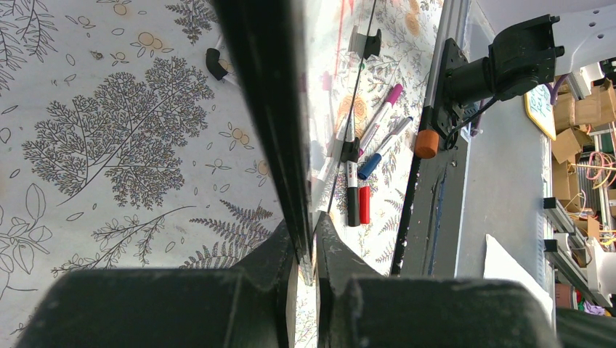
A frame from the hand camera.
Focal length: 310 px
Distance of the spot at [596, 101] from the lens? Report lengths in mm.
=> About 2630 mm from the camera.
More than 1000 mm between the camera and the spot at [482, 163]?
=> no
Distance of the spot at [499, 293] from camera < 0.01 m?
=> no
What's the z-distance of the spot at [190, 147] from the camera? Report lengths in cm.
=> It's about 23.8 cm away.
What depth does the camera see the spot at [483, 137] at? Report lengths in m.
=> It's 0.585 m away.
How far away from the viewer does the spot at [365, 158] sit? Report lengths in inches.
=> Somewhere near 14.4 in.
